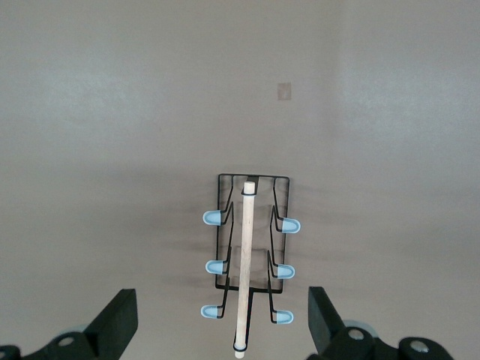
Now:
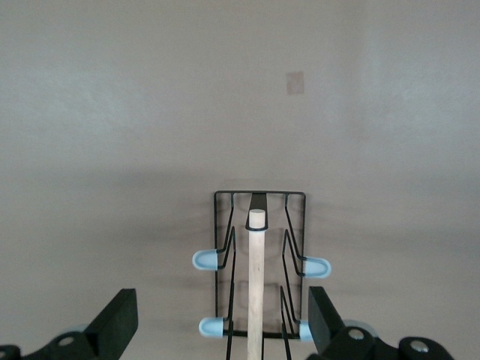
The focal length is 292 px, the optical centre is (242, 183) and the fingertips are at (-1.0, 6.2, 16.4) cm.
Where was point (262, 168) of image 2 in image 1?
[256, 157]
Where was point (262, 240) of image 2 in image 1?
[252, 202]
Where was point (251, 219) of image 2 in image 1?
[245, 187]
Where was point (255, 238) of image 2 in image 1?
[247, 201]
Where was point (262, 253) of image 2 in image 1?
[252, 211]
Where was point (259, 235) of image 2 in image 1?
[250, 199]
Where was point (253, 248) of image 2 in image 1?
[245, 208]
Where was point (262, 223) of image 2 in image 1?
[253, 190]
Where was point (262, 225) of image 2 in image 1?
[252, 192]
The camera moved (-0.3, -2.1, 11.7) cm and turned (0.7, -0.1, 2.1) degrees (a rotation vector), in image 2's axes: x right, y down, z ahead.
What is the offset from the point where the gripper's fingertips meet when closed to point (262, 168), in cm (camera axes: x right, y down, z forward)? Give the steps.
In image 1: (256, 157)
Lens distortion: small
Corrected for the turn = (256, 157) rotated by (-0.7, 0.1, -2.1) degrees = (256, 160)
Disparity in y = 160 - 168 = -8 px, too small to triangulate
Depth by eye ~ 41.7 cm
Right of the camera = (x - centre x) * depth / focal length = (262 - 242) * 41.7 / 292 = 2.9 cm
Down from the camera = (y - centre y) * depth / focal length = (168 - 183) * 41.7 / 292 = -2.1 cm
Offset = (right, down, depth) - fingertips = (2.9, -2.1, 41.7) - (-1.0, 6.2, 16.4) = (3.9, -8.3, 25.3) cm
Between the fingers? no
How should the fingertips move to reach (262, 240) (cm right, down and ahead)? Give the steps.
In image 1: (252, 202)
Lens distortion: small
Corrected for the turn = (252, 202) rotated by (-0.7, 0.1, -2.1) degrees = (253, 205)
Disparity in y = 205 - 240 = -35 px
Pixels from centre = 205 - 183 = 22 px
Depth = (focal length * move down - pixels from centre * move ahead) / disparity = (292 * (-2.1) - 22 * 11.7) / (-35) = (-613.2 - 257.4) / (-35) = -870.6 / (-35) = 24.9 cm
Right of the camera = (x - centre x) * depth / focal length = (262 - 242) * 24.9 / 292 = 1.7 cm
Down from the camera = (y - centre y) * depth / focal length = (240 - 183) * 24.9 / 292 = 4.9 cm
Offset = (right, down, depth) - fingertips = (1.7, 4.9, 24.9) - (-1.0, 6.2, 16.4) = (2.7, -1.3, 8.5) cm
Between the fingers? no
